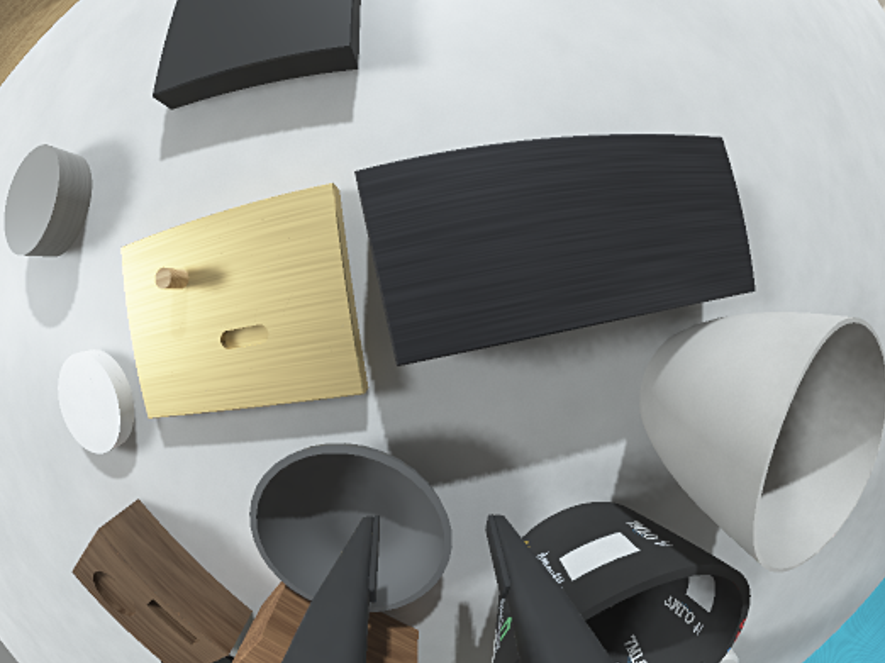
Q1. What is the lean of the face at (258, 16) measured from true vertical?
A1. 90 degrees

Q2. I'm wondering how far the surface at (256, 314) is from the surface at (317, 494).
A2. 8 centimeters

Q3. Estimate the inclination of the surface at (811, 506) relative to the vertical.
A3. 1 degree

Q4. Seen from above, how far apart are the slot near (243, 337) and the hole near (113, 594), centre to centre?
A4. 16 centimeters

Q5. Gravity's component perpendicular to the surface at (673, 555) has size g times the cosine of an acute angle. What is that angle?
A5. 80 degrees

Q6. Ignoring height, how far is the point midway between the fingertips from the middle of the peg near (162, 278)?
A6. 13 centimeters

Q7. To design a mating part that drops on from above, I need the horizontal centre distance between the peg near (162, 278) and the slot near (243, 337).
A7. 4 centimeters

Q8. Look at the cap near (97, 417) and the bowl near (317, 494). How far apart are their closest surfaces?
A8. 8 centimeters

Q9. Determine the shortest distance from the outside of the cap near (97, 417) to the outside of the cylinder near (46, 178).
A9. 6 centimeters

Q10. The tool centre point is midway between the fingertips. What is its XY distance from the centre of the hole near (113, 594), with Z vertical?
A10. 19 centimeters

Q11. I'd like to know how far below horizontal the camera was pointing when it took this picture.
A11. 85 degrees

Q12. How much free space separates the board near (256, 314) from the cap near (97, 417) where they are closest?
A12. 2 centimeters

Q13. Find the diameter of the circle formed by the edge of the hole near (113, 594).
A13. 3 centimeters

